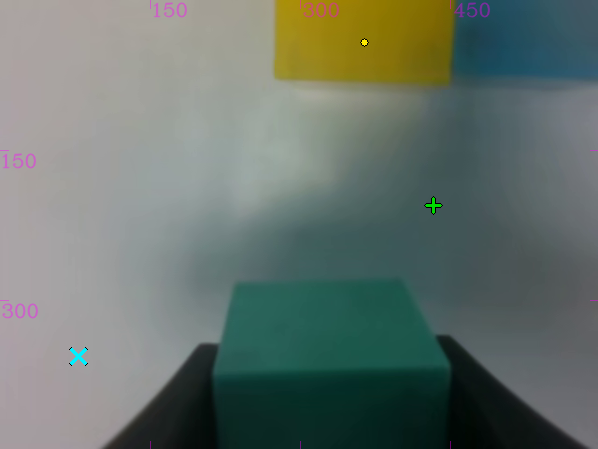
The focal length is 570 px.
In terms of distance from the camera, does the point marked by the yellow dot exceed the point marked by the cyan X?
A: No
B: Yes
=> A
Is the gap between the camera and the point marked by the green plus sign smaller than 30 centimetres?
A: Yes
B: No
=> A
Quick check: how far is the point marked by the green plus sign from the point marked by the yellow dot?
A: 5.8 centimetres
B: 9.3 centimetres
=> A
